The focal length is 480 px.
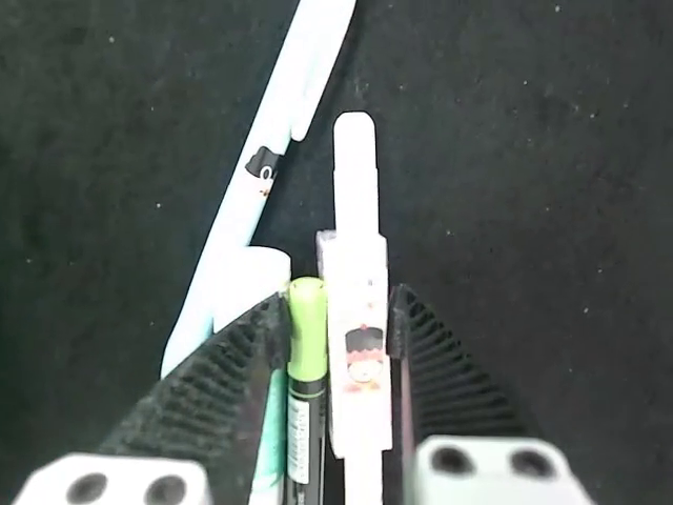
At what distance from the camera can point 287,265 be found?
0.13 metres

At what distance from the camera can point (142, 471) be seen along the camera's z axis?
0.251ft

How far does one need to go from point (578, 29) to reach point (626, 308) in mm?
88

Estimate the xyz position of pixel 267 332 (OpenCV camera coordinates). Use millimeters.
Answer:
(-15, 21, 116)

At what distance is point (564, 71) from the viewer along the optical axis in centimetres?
14.1

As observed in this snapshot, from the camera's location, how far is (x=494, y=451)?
79 mm

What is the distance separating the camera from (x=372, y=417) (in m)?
0.13

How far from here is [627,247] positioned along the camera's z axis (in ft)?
0.50

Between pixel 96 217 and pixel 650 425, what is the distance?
0.639 feet

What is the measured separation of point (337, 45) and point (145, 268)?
86mm

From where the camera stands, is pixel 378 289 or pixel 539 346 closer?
pixel 378 289

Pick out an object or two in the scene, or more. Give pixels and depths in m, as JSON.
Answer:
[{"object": "pale-blue pen", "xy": [278, 137], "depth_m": 0.134}, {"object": "green-capped marker", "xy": [306, 326], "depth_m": 0.123}, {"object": "white pen", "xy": [355, 210], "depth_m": 0.136}]

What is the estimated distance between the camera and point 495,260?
0.15 m

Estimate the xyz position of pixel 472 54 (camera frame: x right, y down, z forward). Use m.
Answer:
(0.041, -0.056, 0.138)

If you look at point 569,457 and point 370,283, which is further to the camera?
point 569,457

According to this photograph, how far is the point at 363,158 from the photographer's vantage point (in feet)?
0.44

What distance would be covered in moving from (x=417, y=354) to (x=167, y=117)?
9.5 cm
